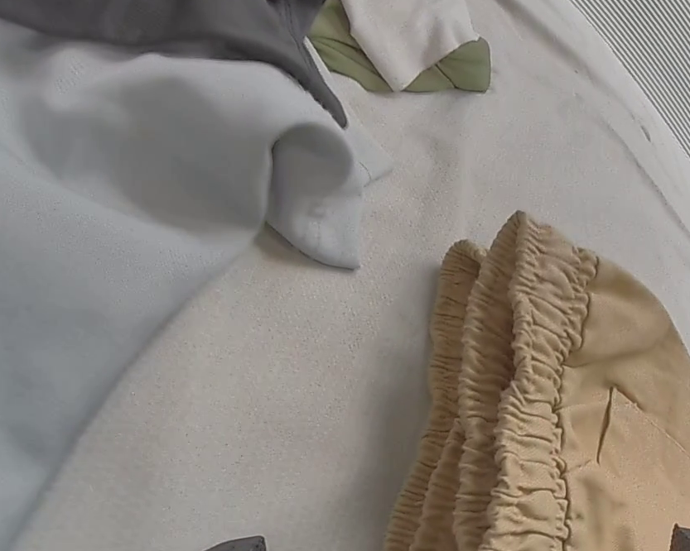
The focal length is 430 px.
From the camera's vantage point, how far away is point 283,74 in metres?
0.117

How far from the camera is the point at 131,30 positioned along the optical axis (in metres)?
0.105

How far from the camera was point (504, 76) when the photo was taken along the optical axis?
0.295 metres

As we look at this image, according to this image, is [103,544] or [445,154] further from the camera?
[445,154]

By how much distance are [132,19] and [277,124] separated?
53mm

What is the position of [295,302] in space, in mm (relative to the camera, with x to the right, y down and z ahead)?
(-15, 8, 131)

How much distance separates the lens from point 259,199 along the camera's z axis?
0.386ft

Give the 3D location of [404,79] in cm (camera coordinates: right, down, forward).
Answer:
(2.6, -9.8, 20.6)

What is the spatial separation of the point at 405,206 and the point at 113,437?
5.15 inches

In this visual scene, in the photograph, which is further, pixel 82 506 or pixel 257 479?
pixel 257 479

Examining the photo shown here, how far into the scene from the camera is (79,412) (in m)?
0.085

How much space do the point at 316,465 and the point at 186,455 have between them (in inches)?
1.34

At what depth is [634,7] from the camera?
0.831 metres

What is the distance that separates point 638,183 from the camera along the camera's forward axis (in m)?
0.368

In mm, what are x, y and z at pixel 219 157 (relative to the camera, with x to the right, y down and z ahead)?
(-32, -29, 107)

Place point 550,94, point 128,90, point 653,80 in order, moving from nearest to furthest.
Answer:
point 128,90 < point 550,94 < point 653,80

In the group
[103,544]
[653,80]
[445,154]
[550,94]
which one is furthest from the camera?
[653,80]

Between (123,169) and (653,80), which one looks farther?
(653,80)

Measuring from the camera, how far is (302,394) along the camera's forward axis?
0.119 m

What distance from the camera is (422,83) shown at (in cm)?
22.3

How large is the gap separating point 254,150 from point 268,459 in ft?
0.253

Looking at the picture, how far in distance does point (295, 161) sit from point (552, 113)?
28.4 cm

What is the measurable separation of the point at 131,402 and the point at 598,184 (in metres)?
0.343
